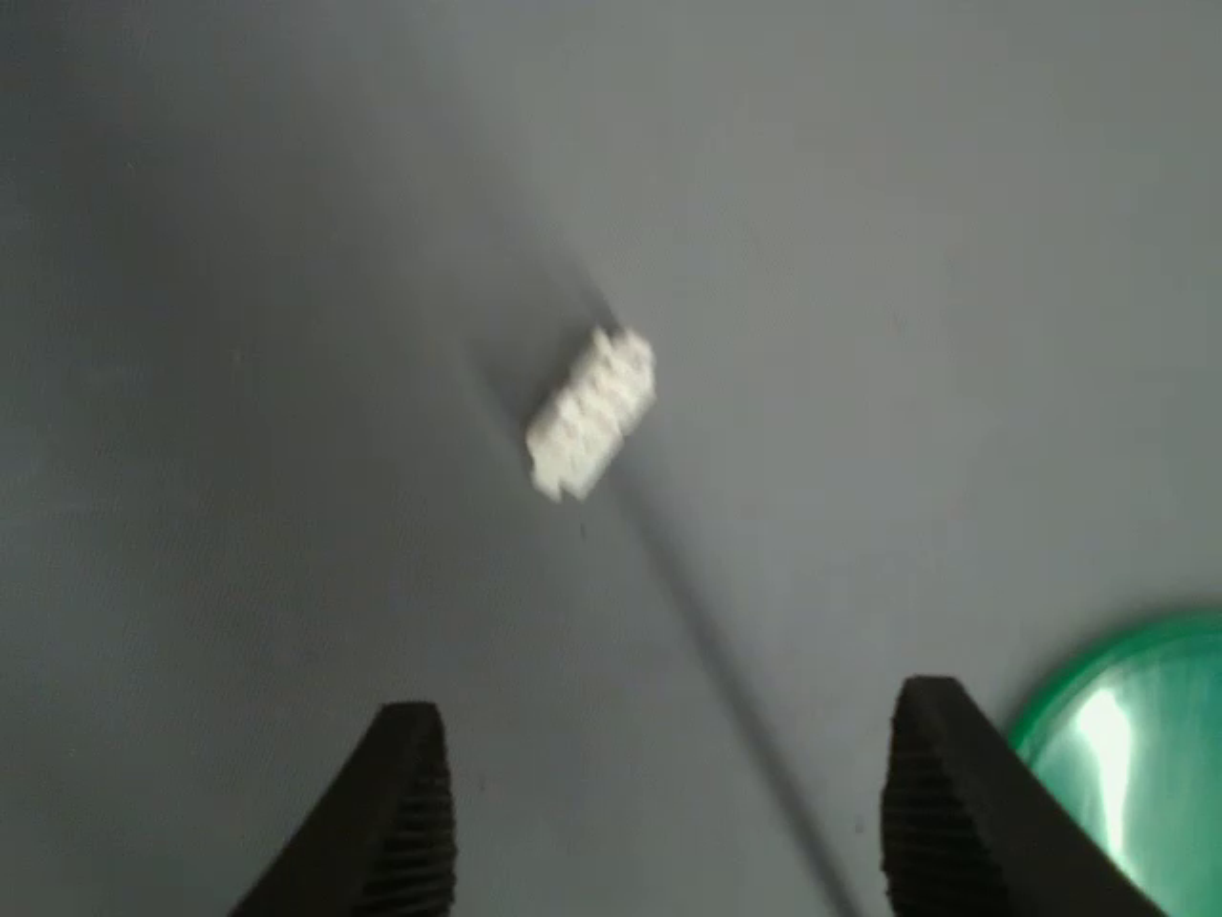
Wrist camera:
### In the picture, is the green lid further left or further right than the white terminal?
Right

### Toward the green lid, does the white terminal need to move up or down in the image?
Down

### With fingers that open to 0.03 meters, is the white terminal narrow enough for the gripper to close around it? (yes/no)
Yes

